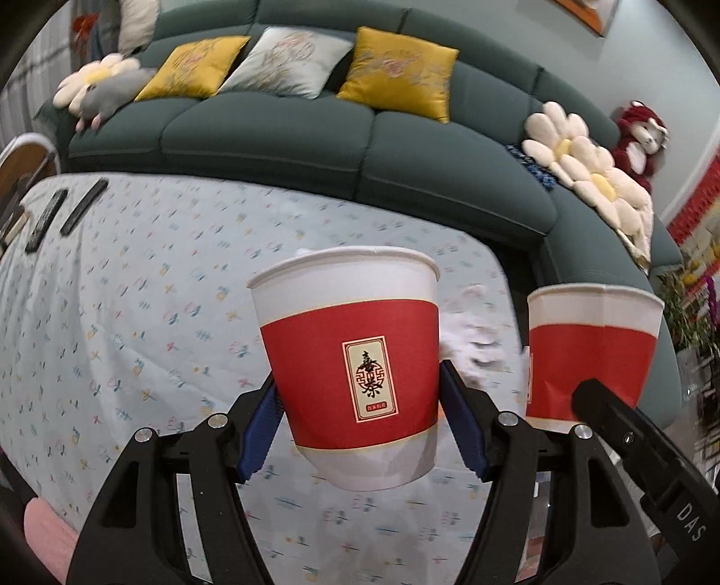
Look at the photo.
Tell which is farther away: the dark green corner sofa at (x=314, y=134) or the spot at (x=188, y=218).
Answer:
Probably the dark green corner sofa at (x=314, y=134).
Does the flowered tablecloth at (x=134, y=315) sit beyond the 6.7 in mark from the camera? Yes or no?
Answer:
Yes.
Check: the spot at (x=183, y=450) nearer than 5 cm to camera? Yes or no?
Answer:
No.
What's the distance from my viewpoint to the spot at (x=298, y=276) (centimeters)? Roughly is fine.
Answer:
Roughly 9 cm.
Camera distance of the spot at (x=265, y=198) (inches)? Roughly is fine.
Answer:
That's 16 in.
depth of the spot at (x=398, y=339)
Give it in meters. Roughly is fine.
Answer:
Approximately 0.09 m.
